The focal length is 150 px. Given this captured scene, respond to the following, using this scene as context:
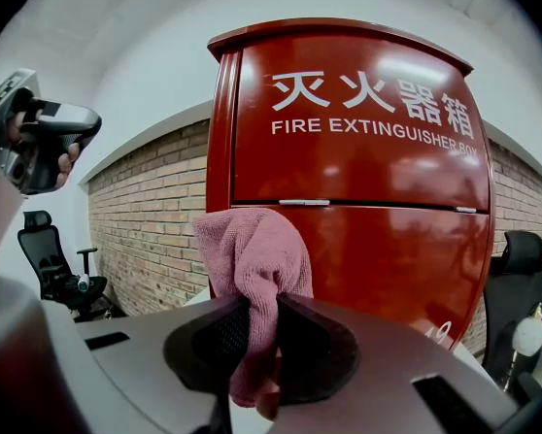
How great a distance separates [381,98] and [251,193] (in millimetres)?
136

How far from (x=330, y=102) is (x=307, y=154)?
0.164 feet

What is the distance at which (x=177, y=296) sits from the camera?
668 mm

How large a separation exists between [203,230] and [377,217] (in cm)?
13.0

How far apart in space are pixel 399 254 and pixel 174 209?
77.1 cm

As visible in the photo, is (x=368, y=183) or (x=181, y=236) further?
(x=181, y=236)

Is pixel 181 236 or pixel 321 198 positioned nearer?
pixel 321 198

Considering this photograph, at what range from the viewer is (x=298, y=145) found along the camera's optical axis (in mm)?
102

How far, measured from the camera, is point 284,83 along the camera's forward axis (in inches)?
3.98

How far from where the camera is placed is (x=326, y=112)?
0.096 meters

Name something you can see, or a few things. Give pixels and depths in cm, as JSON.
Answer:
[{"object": "cloth", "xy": [249, 255], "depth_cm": 9.7}]

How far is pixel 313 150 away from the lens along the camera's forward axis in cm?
10.1

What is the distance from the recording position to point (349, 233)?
0.328 feet

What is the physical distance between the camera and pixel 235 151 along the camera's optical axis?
113 millimetres

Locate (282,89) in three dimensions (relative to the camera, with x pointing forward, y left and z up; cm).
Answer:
(10.2, -1.0, 10.8)

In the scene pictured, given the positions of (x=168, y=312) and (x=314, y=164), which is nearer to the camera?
(x=168, y=312)

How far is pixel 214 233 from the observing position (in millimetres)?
106

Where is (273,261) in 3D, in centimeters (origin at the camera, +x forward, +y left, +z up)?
(9.5, -0.2, -3.0)
